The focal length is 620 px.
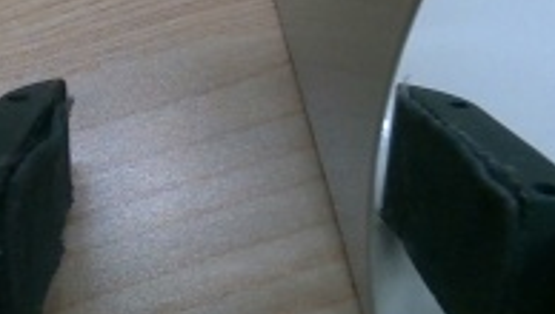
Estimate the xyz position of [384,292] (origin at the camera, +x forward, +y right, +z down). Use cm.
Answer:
(10.3, 1.6, 2.1)

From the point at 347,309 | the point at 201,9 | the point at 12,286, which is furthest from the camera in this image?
the point at 201,9

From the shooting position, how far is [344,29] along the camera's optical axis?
8.8cm

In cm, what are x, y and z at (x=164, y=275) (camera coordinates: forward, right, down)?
(10.4, -1.9, 2.0)

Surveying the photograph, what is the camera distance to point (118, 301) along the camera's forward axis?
0.329 ft

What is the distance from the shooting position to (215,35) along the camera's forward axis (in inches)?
4.98

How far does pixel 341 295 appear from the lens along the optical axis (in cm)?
10.8

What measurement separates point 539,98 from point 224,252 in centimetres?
6.3

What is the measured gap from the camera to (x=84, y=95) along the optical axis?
114 millimetres

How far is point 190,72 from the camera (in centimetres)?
12.1

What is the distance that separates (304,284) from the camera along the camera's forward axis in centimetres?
10.8

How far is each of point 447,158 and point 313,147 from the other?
0.041 meters

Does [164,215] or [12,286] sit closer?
[12,286]

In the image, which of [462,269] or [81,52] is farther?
[81,52]

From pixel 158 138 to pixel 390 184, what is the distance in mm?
43

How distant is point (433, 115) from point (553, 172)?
1.6cm

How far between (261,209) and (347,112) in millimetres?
29

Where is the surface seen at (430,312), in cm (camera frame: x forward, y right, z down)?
(10.1, 2.2, 2.3)

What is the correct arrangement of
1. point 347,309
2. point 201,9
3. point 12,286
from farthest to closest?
1. point 201,9
2. point 347,309
3. point 12,286

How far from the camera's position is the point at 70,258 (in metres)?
0.101

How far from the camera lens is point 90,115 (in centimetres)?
11.3

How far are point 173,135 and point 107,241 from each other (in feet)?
0.076
